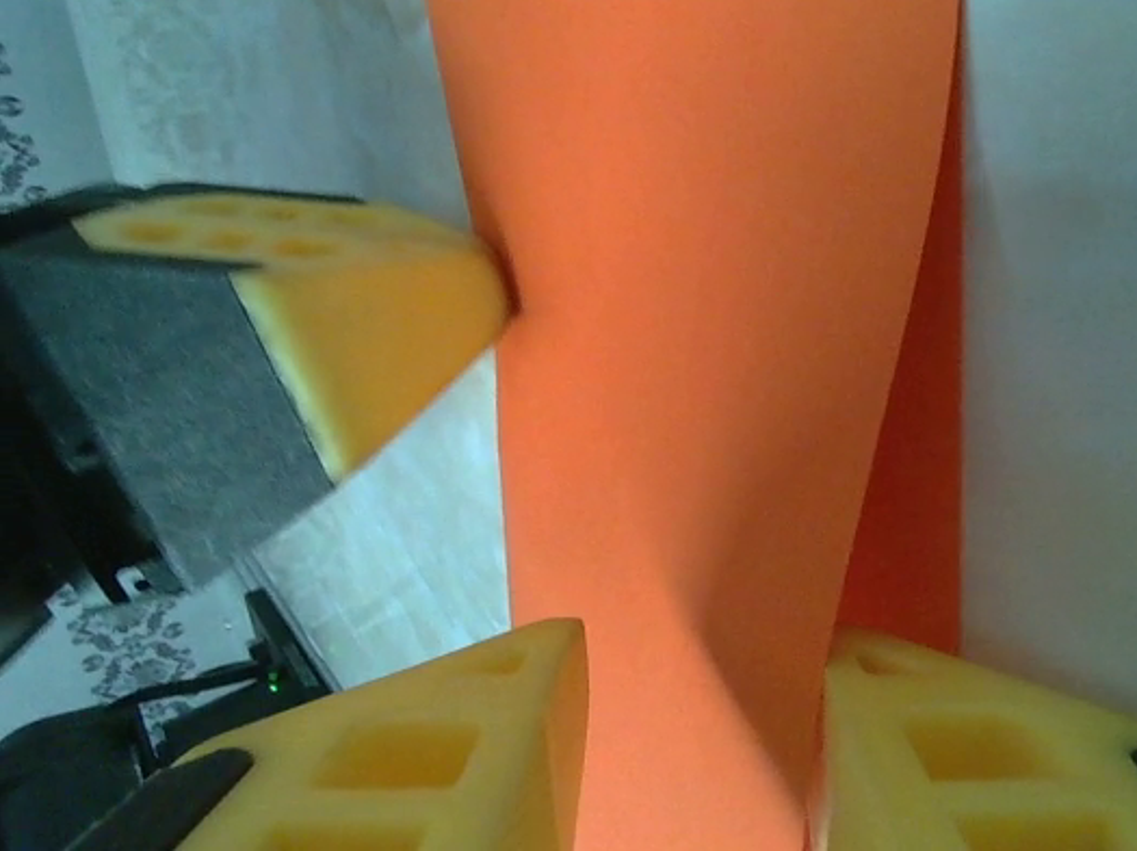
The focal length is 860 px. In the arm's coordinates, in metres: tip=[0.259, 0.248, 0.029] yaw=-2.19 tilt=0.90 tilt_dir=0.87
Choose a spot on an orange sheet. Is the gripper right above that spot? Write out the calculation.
Orange sheet: at (696, 18)
Spot straight below the gripper: (797, 602)
Error right in the picture ≈ -0.022 m
Error up in the picture ≈ 0.065 m
Picture right, in the arm's axes = (cos(yaw), sin(yaw)) = (cos(-2.19), sin(-2.19)) = (-0.580, -0.814)
Picture up, in the arm's axes = (-sin(yaw), cos(yaw)) = (0.814, -0.580)
Move = error right * picture right + error up * picture up = -0.022 * (-0.580, -0.814) + 0.065 * (0.814, -0.580) = (0.066, -0.020) m
Goal = tip + move = (0.259, 0.248) + (0.066, -0.020) = (0.325, 0.228) m
Distance to move = sqrt(0.066^2 + (-0.020)^2) = 0.069 m
Lined up (within 0.02 m)? 0.069 >= 0.02, so no
